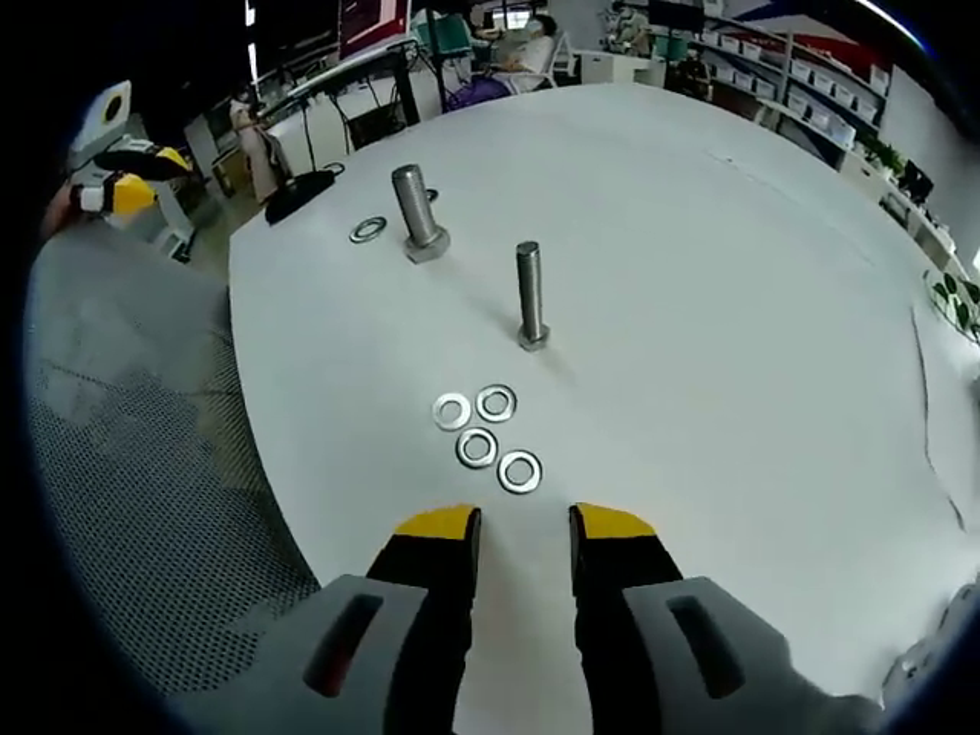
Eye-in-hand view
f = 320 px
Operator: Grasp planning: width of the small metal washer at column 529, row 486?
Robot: approx. 1.9 cm
